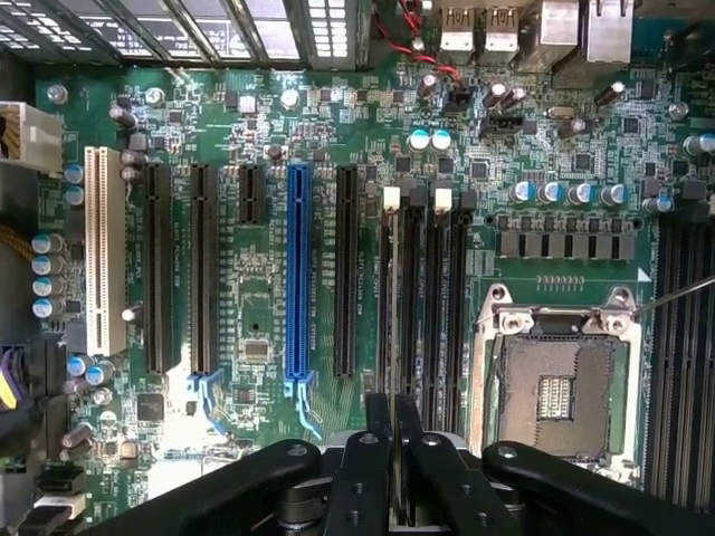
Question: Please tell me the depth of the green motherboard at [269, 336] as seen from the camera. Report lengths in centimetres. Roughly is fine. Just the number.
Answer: 20

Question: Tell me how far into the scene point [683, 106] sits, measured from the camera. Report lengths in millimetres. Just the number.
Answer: 190

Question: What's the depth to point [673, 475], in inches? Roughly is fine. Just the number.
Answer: 8

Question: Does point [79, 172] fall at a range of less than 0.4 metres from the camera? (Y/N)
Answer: Y

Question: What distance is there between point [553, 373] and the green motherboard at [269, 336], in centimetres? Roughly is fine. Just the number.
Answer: 13

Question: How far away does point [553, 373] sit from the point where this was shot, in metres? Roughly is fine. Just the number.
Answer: 0.20

